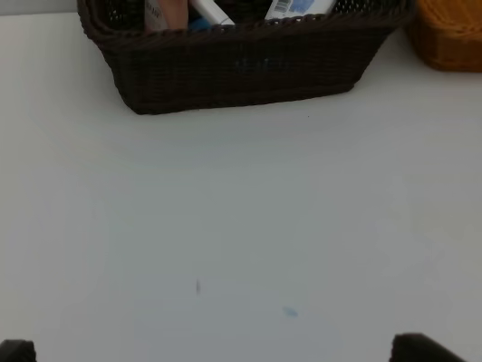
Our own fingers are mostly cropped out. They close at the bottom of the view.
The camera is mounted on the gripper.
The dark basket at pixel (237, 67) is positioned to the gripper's right.
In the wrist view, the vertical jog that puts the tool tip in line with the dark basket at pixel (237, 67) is thirteen millimetres up.
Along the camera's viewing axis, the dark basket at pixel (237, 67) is four hundred sixty-five millimetres out.
